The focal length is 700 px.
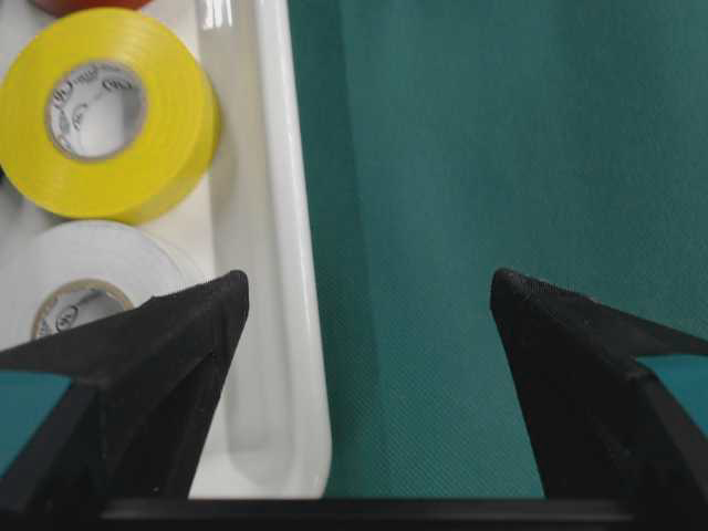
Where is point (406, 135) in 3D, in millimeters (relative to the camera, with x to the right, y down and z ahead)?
(22, -43, 238)

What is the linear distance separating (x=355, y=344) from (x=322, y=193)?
2.06 inches

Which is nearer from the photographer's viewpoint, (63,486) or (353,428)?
(63,486)

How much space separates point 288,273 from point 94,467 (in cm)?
10.1

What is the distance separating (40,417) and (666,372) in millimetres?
83

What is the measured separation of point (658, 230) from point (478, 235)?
5.6 centimetres

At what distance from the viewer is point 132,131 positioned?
0.811ft

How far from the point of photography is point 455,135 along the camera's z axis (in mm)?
235

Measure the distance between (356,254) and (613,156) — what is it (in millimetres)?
89

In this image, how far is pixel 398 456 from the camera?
22.0cm

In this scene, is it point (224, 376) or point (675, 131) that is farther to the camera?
point (675, 131)

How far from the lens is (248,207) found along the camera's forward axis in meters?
0.24

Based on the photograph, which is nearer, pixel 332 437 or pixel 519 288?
pixel 519 288

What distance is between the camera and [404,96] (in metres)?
0.24

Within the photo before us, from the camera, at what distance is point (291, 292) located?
19.2cm

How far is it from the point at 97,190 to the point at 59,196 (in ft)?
0.04

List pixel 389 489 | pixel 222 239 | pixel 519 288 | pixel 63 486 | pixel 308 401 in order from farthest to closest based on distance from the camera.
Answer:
pixel 222 239
pixel 389 489
pixel 308 401
pixel 519 288
pixel 63 486

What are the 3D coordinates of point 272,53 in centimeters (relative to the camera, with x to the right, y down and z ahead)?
(-2.0, -6.1, 20.6)

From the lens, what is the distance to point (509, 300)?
0.15m

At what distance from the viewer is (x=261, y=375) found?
0.754 ft

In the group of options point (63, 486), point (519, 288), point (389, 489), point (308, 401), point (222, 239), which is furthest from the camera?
point (222, 239)

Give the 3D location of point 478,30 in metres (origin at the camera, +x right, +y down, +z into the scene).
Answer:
(0.046, -0.079, 0.240)

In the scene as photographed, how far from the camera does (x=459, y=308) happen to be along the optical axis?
225mm
